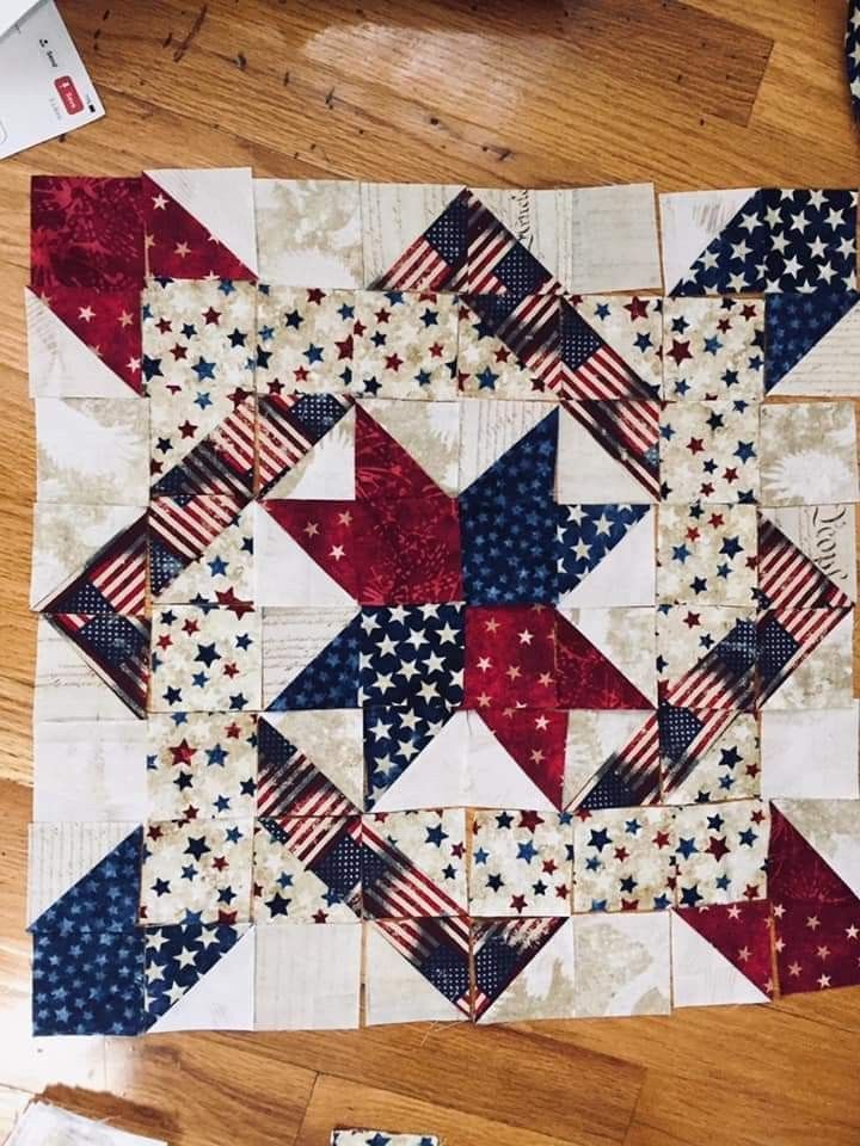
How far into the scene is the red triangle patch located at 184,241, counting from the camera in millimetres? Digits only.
962
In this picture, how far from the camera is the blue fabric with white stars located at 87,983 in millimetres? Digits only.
969
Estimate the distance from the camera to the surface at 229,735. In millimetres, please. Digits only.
974
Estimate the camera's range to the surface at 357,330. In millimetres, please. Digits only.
971
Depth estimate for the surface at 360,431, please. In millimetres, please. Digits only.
974
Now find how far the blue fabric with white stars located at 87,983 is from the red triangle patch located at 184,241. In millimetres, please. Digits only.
455
